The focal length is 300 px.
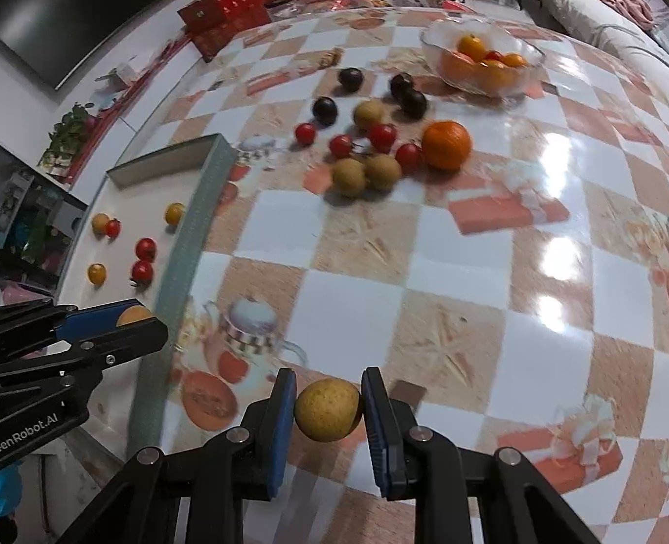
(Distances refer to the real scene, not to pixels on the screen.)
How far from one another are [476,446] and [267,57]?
0.514 meters

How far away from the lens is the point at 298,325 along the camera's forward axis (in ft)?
0.626

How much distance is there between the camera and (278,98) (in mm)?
302

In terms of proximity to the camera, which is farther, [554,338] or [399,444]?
[554,338]

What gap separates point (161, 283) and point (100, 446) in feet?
0.490

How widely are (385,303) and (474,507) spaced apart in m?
0.140

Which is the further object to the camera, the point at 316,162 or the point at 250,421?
the point at 316,162

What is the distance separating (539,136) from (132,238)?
410 mm

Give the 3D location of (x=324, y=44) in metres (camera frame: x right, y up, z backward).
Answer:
(-0.012, 0.327, -0.339)

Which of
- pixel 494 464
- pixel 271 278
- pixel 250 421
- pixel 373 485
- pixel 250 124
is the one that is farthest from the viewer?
pixel 250 124

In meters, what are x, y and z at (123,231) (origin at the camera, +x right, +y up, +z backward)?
(-0.241, 0.053, -0.283)

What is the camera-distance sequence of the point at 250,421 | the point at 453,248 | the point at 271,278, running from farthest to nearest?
the point at 271,278, the point at 453,248, the point at 250,421

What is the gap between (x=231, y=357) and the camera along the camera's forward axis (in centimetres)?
19.4

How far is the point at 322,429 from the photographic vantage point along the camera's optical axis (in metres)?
0.099

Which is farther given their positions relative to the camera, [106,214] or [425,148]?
[106,214]

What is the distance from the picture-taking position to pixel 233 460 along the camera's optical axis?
6.4 centimetres

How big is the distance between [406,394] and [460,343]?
4.3cm

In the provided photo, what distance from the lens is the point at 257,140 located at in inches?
10.95

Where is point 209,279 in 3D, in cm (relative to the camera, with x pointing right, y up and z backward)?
(-9.9, -0.5, -22.5)

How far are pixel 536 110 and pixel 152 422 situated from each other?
1.413 feet

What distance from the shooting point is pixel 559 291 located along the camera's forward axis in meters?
0.154

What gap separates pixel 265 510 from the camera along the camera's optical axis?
14.5 centimetres

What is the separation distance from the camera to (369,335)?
17.6 centimetres
